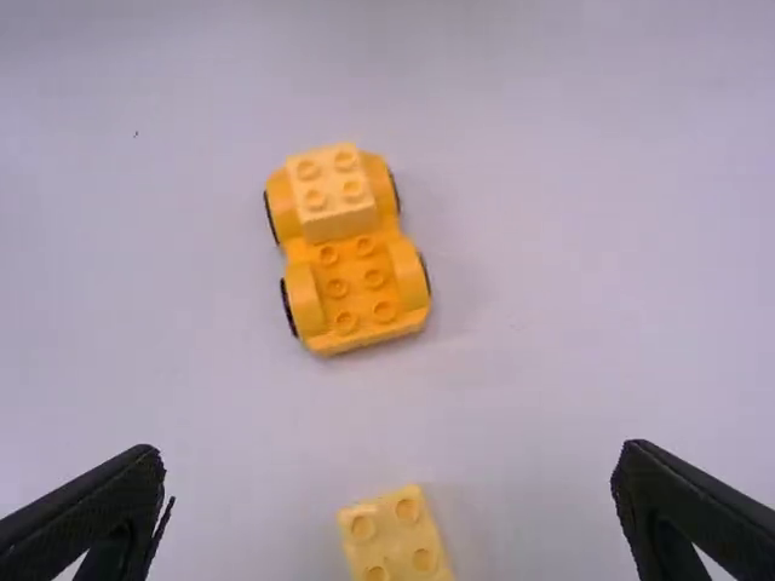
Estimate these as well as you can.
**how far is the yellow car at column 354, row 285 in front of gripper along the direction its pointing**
0.11 m

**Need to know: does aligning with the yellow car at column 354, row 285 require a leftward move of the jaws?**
yes

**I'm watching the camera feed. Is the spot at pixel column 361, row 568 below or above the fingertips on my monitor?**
below

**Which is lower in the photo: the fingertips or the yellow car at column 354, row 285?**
the fingertips

